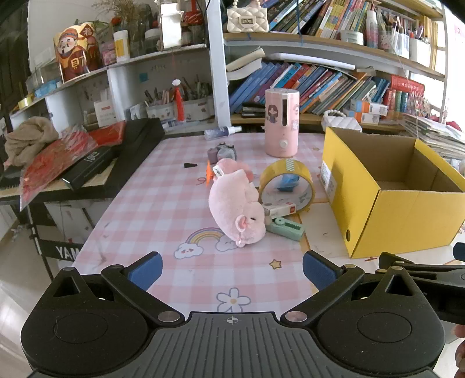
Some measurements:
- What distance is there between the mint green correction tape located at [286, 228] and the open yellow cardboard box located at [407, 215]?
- Just about 18 centimetres.
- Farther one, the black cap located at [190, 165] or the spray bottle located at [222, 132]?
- The spray bottle sits farther back.
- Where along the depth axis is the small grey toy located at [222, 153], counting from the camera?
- About 49 centimetres.
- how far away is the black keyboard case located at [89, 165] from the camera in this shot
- About 47 centimetres from the camera.
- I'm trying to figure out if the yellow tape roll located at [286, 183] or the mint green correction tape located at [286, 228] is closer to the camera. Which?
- The mint green correction tape sits closer.
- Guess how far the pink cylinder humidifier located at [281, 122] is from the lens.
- Maybe 47 centimetres.
